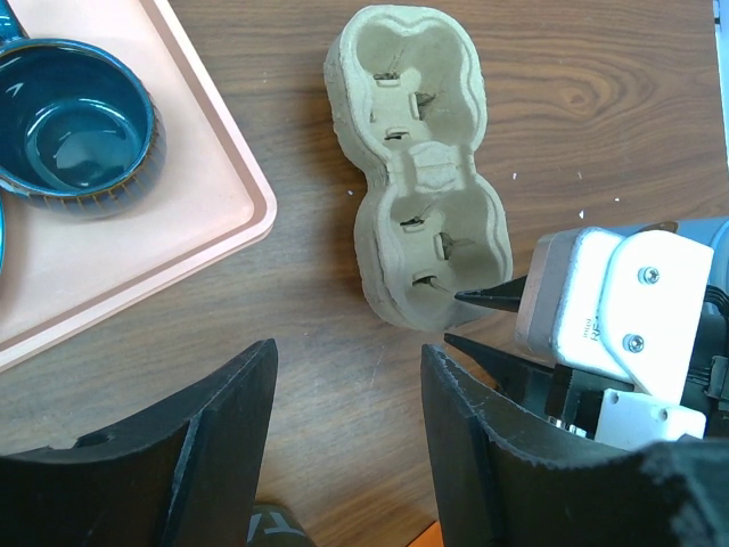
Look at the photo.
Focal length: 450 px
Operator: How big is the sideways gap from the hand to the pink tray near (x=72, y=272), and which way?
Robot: left by 170 millimeters
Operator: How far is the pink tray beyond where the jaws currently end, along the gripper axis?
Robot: 97 millimeters
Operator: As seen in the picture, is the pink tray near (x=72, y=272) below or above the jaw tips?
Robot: above
